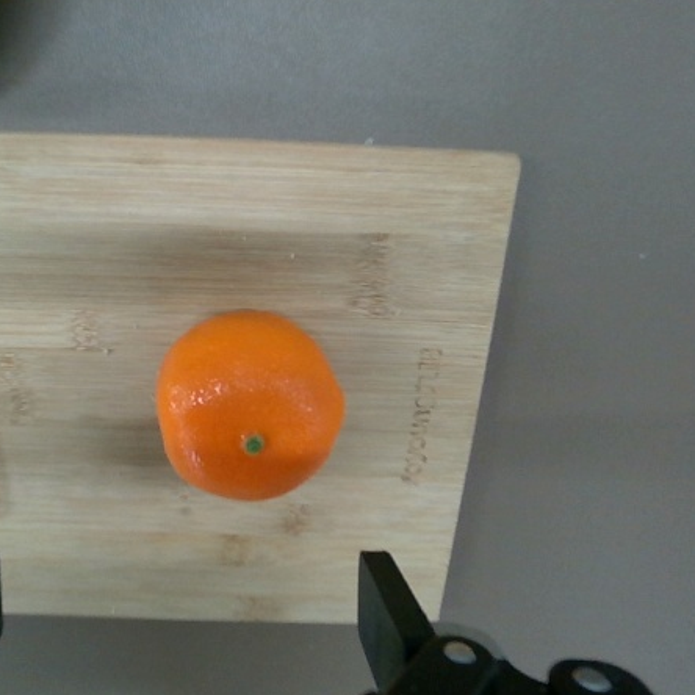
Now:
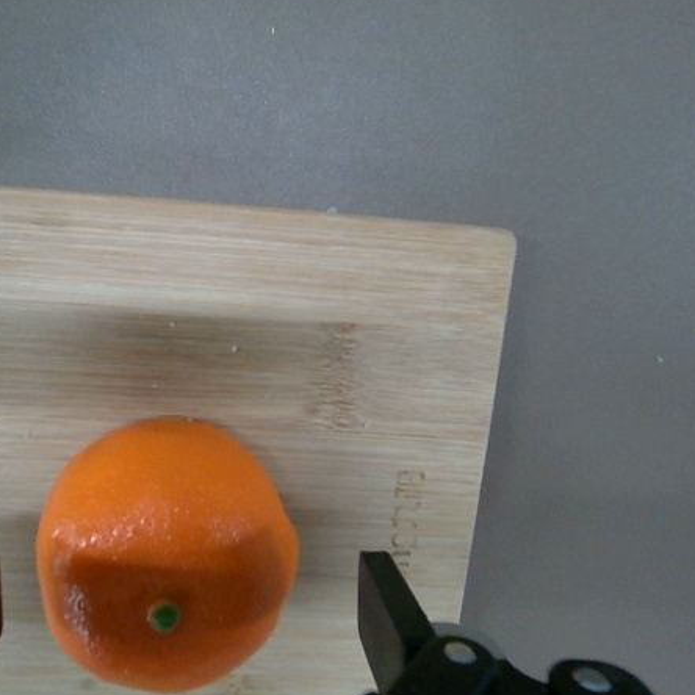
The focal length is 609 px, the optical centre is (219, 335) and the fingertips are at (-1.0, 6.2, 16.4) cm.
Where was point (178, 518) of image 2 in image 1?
[260, 378]
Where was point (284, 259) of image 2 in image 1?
[331, 184]
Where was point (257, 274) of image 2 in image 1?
[310, 197]
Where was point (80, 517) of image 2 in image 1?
[190, 378]
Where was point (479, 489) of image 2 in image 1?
[485, 362]
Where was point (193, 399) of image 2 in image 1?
[261, 296]
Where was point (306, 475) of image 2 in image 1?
[348, 352]
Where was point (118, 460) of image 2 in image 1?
[213, 340]
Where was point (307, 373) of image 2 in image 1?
[349, 273]
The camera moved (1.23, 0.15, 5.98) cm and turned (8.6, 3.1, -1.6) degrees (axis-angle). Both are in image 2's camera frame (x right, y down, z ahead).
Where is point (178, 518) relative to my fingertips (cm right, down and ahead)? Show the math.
In image 1: (260, 378)
Lens distortion: small
Corrected for the turn = (260, 378) rotated by (-8.6, -3.1, 1.6) degrees = (225, 472)
Shift in x = 225 - 178 = 47 px
Pixels from centre = 225 - 219 = 6 px
Depth = (focal length * move right - pixels from centre * move ahead) / shift = (609 * 1.23 - 6 * 5.98) / 47 = (749.07 - 35.88) / 47 = 713.19 / 47 = 15.2 cm
Right of the camera = (x - centre x) * depth / focal length = (178 - 219) * 15.2 / 609 = -1.0 cm
Down from the camera = (y - centre y) * depth / focal length = (518 - 335) * 15.2 / 609 = 4.6 cm
From the fingertips = (right, down, depth) - fingertips = (-1.0, 4.6, 15.2) - (-1.0, 6.2, 16.4) = (0.0, -1.6, -1.2) cm
If I closed now, would that point be between the fingertips? maybe
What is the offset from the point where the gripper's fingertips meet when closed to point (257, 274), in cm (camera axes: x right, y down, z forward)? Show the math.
In image 1: (310, 197)
Lens distortion: small
Corrected for the turn = (310, 197) rotated by (-8.6, -3.1, 1.6) degrees = (277, 293)
Shift in x = 277 - 257 = 20 px
Pixels from centre = 277 - 219 = 58 px
Depth = (focal length * move right - pixels from centre * move ahead) / shift = (609 * 1.23 - 58 * 5.98) / 20 = (749.07 - 346.84) / 20 = 402.23 / 20 = 20.1 cm
Right of the camera = (x - centre x) * depth / focal length = (257 - 219) * 20.1 / 609 = 1.3 cm
Down from the camera = (y - centre y) * depth / focal length = (274 - 335) * 20.1 / 609 = -2.0 cm
From the fingertips = (right, down, depth) - fingertips = (1.3, -2.0, 20.1) - (-1.0, 6.2, 16.4) = (2.3, -8.2, 3.7) cm
If I closed now, would that point be between the fingertips? no
